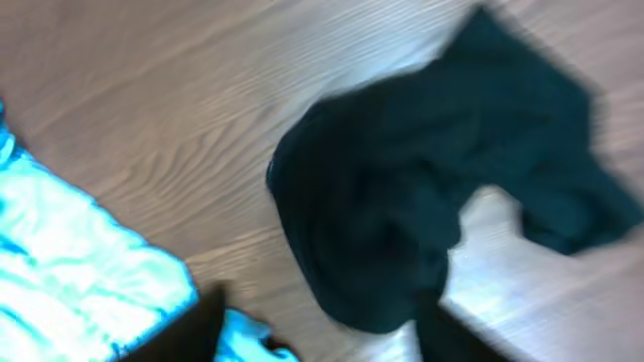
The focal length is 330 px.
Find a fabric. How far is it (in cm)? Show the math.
Position in the image: (466, 125)
Edge pixels: (288, 239), (590, 104)
Size in pixels = sqrt((590 - 288)**2 + (239 - 104)**2) = 331 px
Real size ~ 32.9 cm
Depth = focal length * real size / size in pixels = 330 * 32.9 / 331 = 32.8 cm
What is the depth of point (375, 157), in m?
0.32
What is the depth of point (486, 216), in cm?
33.9
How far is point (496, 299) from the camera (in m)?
0.35
